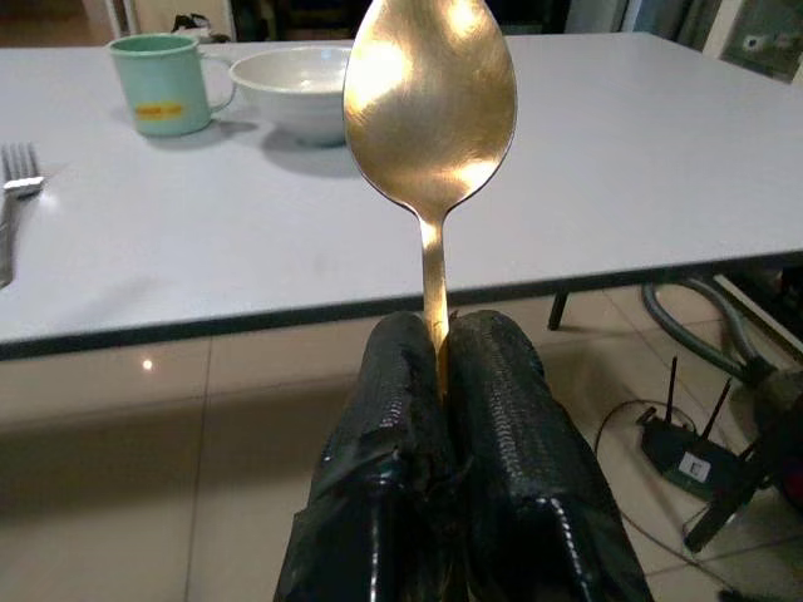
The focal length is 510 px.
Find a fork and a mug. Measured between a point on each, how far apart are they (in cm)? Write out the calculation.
Fork: at (23, 176), depth ≈ 40.1 cm
Mug: at (157, 65), depth ≈ 44.0 cm
Offset across the image ≈ 13.8 cm
Depth offset = 44.0 - 40.1 = 3.9 cm
Straight-line distance = sqrt(offset across the image^2 + depth offset^2) = sqrt(13.8^2 + 3.9^2) = 14.3 cm
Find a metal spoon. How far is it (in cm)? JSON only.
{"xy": [430, 82], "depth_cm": 11.7}
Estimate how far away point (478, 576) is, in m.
0.062
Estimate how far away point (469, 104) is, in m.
0.117
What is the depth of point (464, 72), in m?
0.117
